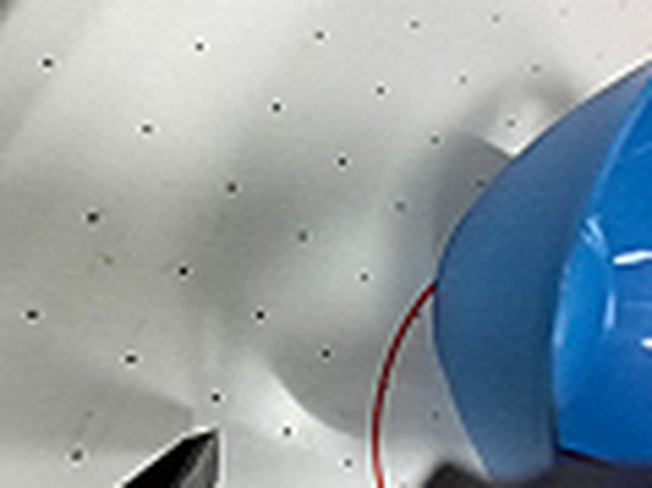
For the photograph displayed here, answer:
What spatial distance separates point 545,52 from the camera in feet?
0.615

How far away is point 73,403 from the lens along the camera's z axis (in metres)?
0.113

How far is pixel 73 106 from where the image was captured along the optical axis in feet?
0.360

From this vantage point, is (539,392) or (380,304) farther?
(380,304)

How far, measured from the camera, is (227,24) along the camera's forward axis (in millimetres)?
126

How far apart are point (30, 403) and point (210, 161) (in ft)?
0.233

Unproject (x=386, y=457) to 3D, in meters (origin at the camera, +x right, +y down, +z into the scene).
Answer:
(0.019, 0.069, 0.162)

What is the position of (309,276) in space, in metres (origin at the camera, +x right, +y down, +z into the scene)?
(-0.005, 0.009, 0.143)

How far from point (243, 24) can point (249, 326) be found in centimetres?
8.0

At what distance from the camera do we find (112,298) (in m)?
0.116

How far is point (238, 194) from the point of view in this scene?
0.427ft

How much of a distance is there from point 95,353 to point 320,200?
2.83 inches

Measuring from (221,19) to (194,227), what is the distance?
0.054 metres

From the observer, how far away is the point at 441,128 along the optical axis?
0.165m

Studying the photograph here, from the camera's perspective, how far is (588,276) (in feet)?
0.659

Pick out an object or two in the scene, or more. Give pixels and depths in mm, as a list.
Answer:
- blue bowl [632, 260]: 202 mm

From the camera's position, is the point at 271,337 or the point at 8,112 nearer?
the point at 8,112

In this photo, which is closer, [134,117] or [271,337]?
[134,117]
